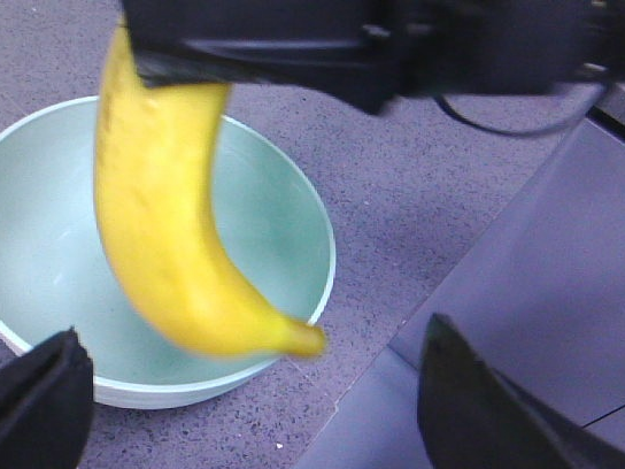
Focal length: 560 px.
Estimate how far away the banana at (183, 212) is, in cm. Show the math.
Physical size ≈ 12.3 cm
Edges: (115, 32), (237, 354)
Size in the image = √((237 - 115)² + (354 - 32)²) = 344 px
Distance = focal length · physical size / size in the image = 560 · 12.3 / 344 = 20.0 cm
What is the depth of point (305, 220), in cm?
34.9
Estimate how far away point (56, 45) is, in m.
0.52
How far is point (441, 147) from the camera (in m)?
0.58
